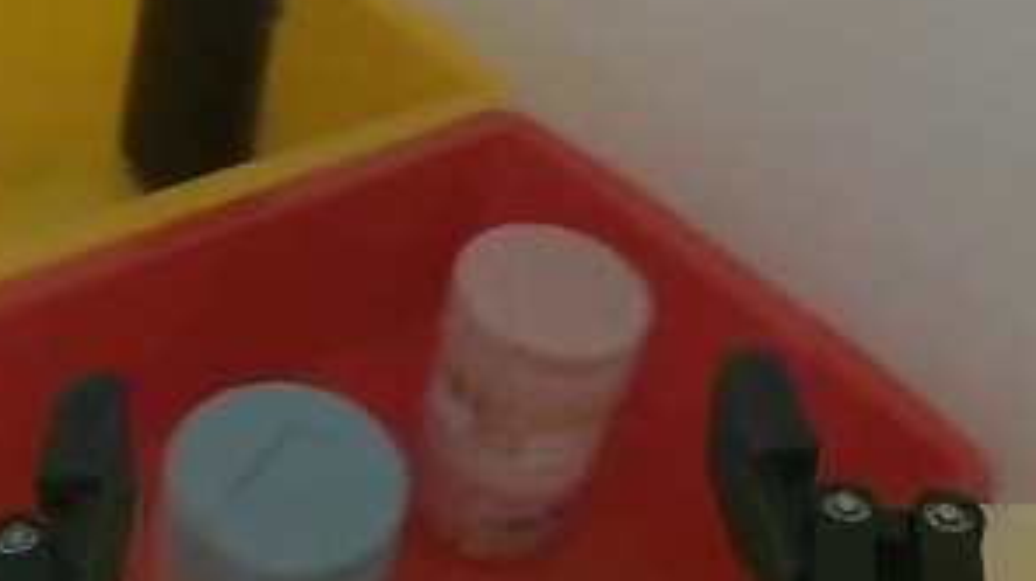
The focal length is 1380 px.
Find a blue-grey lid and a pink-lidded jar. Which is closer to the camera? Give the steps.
Blue-grey lid: at (285, 481), depth ≈ 27.5 cm
Pink-lidded jar: at (551, 313), depth ≈ 33.1 cm
Depths: 27.5 < 33.1
Closer: blue-grey lid
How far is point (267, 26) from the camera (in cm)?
43.1
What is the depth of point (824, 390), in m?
0.35
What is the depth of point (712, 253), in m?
0.38
